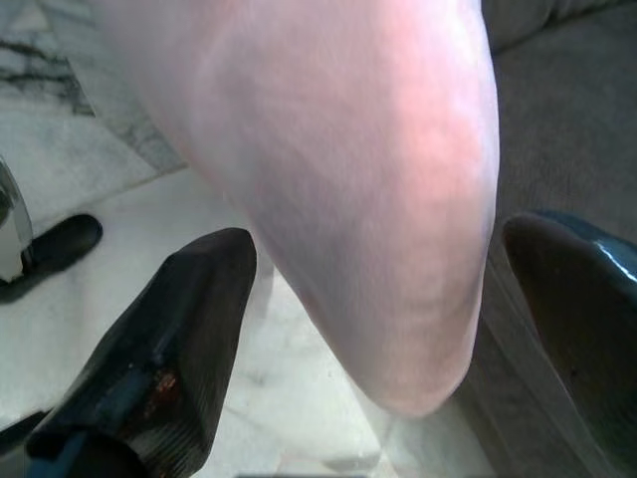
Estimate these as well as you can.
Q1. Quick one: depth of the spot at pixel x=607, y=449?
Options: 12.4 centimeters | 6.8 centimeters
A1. 6.8 centimeters

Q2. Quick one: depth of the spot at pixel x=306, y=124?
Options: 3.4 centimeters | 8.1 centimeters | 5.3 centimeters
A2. 8.1 centimeters

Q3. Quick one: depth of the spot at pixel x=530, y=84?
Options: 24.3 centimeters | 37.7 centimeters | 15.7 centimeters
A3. 37.7 centimeters

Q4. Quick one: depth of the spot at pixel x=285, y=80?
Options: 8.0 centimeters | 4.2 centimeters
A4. 8.0 centimeters

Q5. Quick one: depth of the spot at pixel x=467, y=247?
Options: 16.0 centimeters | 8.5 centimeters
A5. 8.5 centimeters

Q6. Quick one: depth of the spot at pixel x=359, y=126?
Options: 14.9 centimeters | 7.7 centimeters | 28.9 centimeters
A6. 7.7 centimeters

